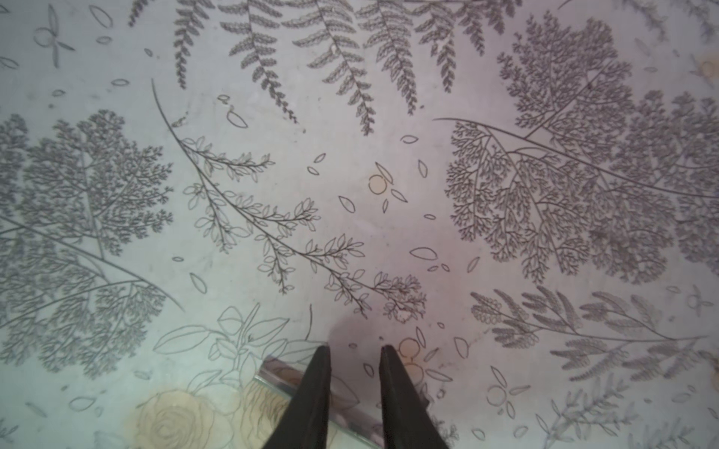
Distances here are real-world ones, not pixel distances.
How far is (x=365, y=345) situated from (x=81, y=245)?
111mm

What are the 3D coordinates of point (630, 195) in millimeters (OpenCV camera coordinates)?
(120, -9, 109)

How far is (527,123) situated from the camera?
0.347 feet

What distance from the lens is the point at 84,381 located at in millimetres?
92

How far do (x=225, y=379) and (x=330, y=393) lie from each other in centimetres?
4.0

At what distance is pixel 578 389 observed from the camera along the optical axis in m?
0.11

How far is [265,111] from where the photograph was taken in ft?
0.32

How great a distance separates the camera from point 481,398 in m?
0.10

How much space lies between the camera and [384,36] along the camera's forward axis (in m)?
0.10

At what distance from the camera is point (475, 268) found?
10.3 cm

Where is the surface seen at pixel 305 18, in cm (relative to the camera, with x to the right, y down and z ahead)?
(-2.0, -7.4, 9.9)

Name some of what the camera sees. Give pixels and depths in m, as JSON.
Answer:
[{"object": "shiny metal bar", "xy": [278, 375], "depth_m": 0.097}]

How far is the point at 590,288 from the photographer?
0.11 m

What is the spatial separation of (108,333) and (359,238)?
0.323ft

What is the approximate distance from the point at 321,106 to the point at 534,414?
5.80 inches
